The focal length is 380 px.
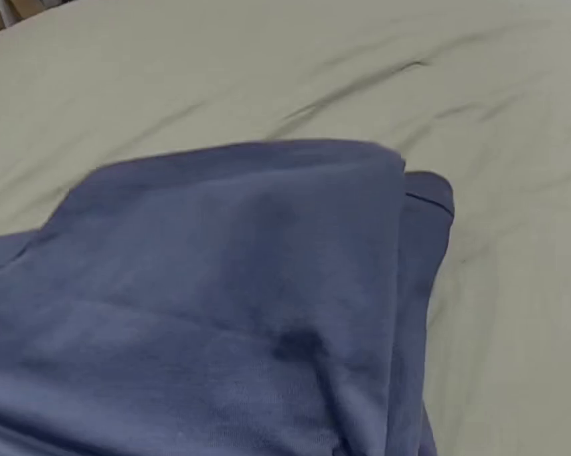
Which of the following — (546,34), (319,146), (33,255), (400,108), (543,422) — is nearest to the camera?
(543,422)

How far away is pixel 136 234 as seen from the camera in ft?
0.489

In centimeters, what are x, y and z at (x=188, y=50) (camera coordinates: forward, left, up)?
(37.9, 10.6, 19.0)

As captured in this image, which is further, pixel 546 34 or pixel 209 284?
pixel 546 34

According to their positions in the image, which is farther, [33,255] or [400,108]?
[400,108]

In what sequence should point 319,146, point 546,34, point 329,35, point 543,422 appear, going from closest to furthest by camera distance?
point 543,422 < point 319,146 < point 329,35 < point 546,34

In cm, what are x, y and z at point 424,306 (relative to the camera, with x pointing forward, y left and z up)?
(14.1, -5.5, -3.0)

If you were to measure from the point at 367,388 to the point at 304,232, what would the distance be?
5.9 centimetres

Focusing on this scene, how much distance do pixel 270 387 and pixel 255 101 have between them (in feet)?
0.728

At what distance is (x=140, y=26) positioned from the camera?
1.634 feet

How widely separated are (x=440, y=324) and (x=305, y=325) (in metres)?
0.065

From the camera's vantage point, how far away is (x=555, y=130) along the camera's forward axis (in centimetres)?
23.6

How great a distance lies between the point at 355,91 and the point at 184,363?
231 mm

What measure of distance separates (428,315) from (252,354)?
3.01 inches

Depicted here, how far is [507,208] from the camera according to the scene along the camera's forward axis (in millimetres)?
184

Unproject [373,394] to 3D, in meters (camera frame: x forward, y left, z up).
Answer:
(0.098, -0.024, -0.047)

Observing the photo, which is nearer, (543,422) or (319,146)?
(543,422)

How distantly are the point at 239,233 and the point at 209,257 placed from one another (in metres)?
0.014

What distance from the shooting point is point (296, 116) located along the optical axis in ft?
0.845

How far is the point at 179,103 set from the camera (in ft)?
0.964

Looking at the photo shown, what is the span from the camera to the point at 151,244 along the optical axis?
0.144m

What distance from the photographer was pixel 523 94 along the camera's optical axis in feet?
0.895

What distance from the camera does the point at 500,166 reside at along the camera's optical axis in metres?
0.207
